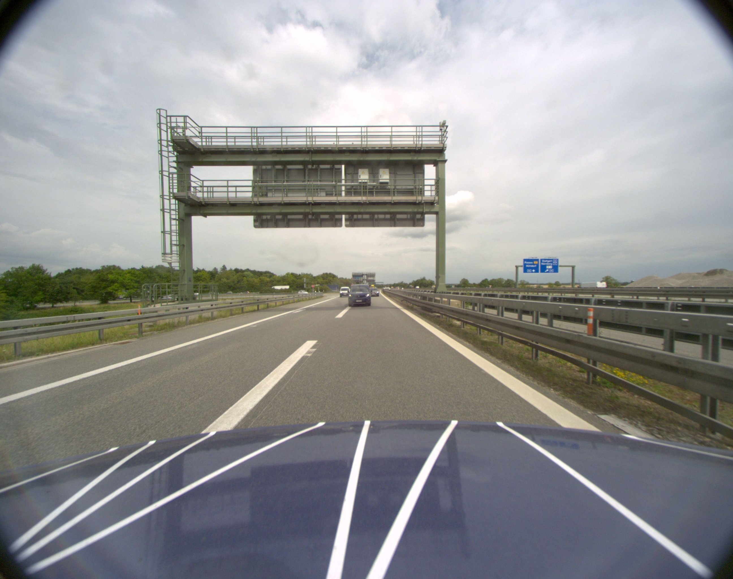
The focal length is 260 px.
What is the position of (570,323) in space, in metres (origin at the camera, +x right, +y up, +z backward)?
(3.15, -0.49, -4.00)

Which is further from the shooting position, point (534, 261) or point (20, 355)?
point (534, 261)

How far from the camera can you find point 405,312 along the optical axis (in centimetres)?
1556

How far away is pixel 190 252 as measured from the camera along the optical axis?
14.8 meters

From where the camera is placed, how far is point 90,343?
29.9 ft

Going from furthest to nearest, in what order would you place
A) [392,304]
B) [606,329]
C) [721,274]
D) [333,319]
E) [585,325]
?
1. [721,274]
2. [392,304]
3. [333,319]
4. [585,325]
5. [606,329]

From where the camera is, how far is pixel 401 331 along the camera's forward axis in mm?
9294

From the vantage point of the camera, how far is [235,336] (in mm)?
9416

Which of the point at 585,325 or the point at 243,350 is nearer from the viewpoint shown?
the point at 585,325

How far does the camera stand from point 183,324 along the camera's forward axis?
13.1 metres

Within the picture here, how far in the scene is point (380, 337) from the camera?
827 centimetres

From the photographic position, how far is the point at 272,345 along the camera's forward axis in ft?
25.6

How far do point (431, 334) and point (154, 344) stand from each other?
9211mm

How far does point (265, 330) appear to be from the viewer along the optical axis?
10548mm

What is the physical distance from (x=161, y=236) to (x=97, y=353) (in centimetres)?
804

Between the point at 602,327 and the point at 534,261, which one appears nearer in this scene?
the point at 602,327

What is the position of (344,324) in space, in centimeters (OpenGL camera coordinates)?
(-104, -143, -1148)

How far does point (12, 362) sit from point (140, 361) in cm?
323

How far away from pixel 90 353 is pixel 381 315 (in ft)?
37.1

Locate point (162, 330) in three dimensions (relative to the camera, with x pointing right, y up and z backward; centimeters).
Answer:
(-945, -176, -1183)

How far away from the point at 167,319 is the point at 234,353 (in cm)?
644

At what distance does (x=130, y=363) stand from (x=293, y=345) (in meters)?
3.79

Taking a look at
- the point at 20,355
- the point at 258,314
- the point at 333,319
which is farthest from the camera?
the point at 258,314
